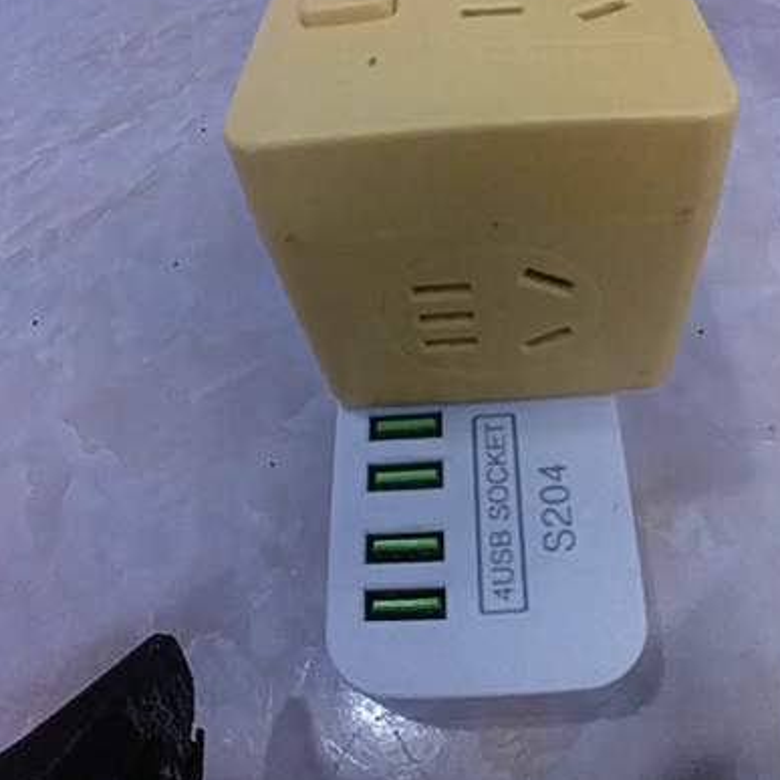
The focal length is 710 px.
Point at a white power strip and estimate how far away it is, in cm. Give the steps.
Position in the image: (488, 579)
Edges: (329, 561), (635, 546)
Size in the image = √((635 − 329)² + (561 − 546)²) = 306 px
Real size ≈ 4.8 cm
Distance = focal length × real size / size in the image = 710 × 4.8 / 306 = 11.1 cm
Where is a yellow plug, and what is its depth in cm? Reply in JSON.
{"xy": [478, 125], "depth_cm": 7.2}
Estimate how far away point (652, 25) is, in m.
0.08
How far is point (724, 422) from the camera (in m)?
0.15
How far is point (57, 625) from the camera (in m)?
0.13
